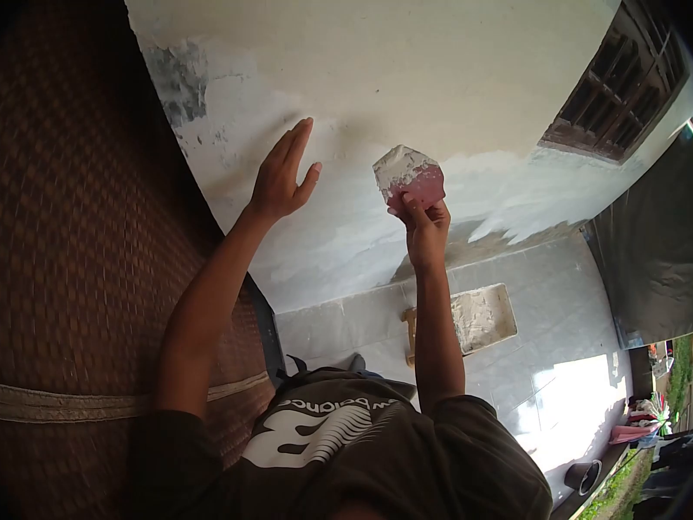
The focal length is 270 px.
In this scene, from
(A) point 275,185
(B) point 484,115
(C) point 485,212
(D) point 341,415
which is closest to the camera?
(D) point 341,415

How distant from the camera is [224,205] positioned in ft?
1.83

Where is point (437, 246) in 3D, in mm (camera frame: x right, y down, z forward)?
(135, -21, 380)

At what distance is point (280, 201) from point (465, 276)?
169.0 cm

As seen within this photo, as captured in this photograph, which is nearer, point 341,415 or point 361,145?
point 341,415

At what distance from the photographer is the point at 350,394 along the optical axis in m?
0.40

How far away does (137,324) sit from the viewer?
0.911 ft

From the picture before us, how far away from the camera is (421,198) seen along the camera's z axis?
38.5 centimetres

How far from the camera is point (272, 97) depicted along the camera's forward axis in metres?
0.35

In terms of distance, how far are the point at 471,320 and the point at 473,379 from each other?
65.2 cm

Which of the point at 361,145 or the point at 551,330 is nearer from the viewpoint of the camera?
the point at 361,145

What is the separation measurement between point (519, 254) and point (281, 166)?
214.8cm

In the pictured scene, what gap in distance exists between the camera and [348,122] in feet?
1.48

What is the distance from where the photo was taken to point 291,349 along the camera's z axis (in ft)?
4.72

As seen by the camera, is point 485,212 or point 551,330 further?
point 551,330

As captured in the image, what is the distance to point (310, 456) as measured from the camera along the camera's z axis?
217 millimetres

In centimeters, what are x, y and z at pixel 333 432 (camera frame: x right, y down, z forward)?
(-1.4, 20.1, 26.2)

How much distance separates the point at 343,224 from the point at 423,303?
453 mm

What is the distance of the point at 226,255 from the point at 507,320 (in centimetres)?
130.4

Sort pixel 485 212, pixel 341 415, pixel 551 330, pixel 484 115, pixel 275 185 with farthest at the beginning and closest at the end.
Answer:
pixel 551 330, pixel 485 212, pixel 484 115, pixel 275 185, pixel 341 415

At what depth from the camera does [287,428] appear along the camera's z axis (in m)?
0.27

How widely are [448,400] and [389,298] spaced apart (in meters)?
1.32

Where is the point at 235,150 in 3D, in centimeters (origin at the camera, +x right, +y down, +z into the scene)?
(-20.3, -20.3, 42.8)
